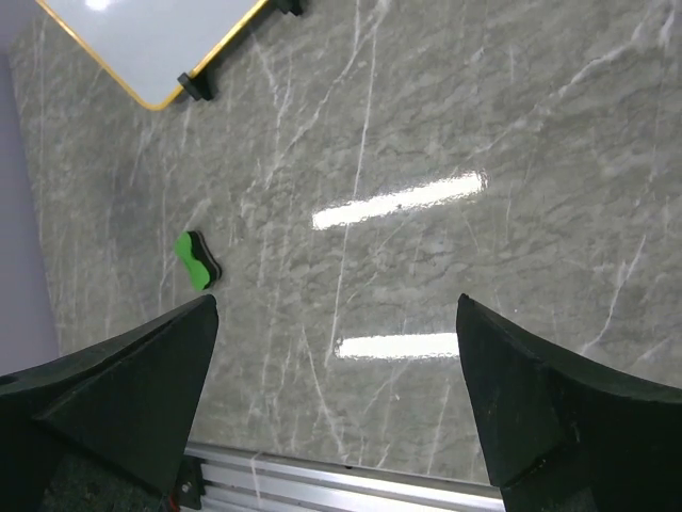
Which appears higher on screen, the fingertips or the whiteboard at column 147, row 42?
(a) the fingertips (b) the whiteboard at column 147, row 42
(b) the whiteboard at column 147, row 42
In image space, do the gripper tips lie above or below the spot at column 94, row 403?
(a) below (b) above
(b) above
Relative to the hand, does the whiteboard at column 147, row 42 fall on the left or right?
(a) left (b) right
(a) left
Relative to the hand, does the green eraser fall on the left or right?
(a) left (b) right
(a) left
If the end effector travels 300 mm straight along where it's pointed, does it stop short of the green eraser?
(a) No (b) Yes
(a) No
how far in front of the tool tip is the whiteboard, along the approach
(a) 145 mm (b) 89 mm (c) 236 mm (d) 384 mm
(d) 384 mm
